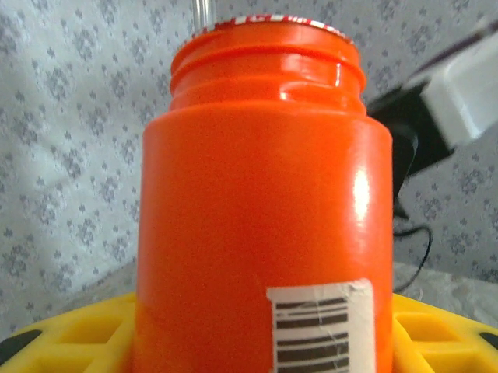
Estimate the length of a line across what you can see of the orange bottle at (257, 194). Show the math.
Actual size ≈ 4.8 cm
Edge pixels: (142, 194), (391, 194)
Size in the image = 391 - 142 = 249 px
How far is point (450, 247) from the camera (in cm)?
62.0
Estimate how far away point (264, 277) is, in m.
0.05
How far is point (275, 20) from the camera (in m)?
0.06
